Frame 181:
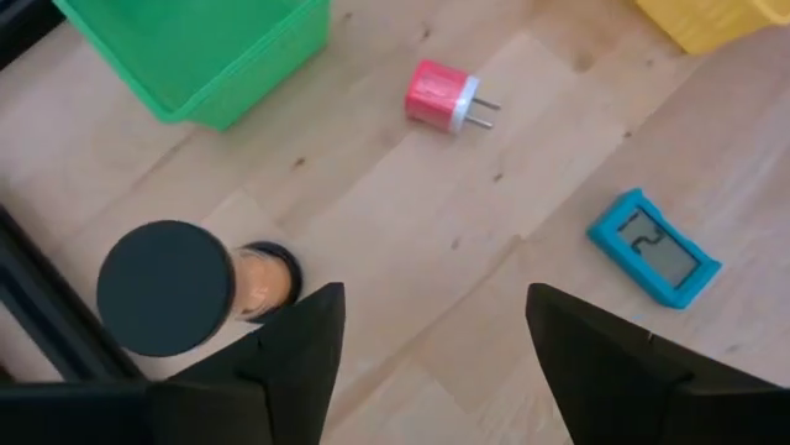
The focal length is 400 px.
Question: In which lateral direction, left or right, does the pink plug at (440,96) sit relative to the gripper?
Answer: right

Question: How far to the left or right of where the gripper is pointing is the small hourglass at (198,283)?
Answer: left by 7.7 cm

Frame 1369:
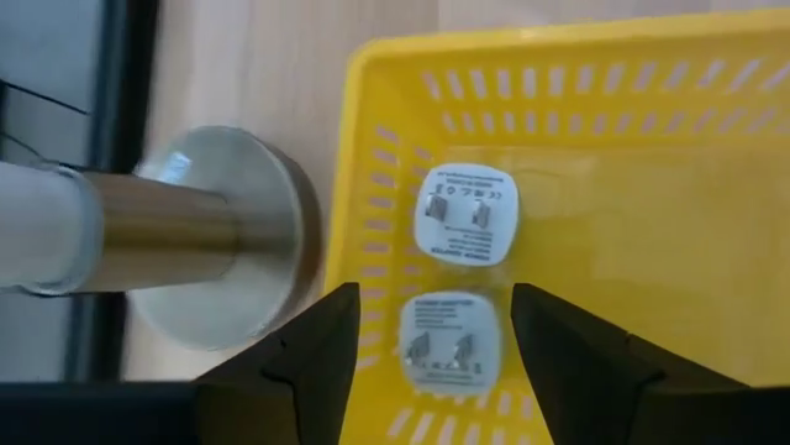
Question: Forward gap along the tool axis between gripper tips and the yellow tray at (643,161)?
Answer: 3.5 cm

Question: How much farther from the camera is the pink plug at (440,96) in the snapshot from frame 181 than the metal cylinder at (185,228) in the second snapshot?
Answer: 7.1 cm

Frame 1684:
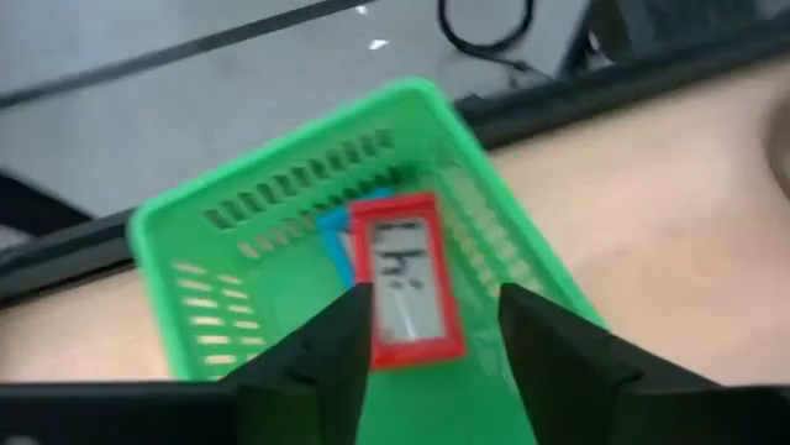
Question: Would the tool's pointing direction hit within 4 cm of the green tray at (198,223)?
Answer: no

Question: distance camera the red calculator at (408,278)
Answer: 14.7 cm

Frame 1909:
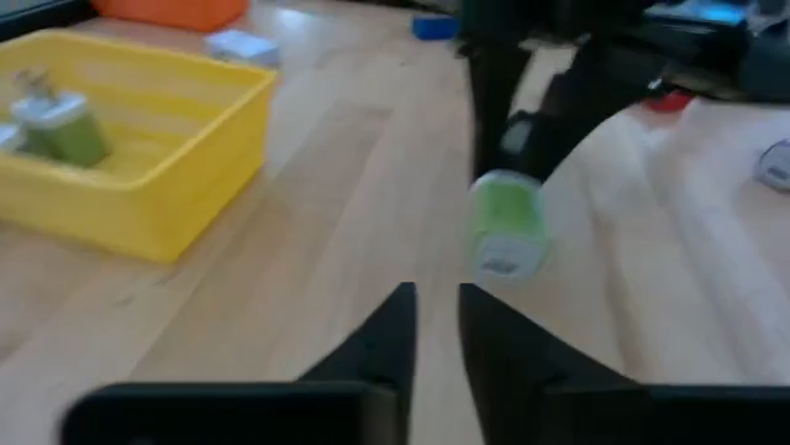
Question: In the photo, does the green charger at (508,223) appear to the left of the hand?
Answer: no

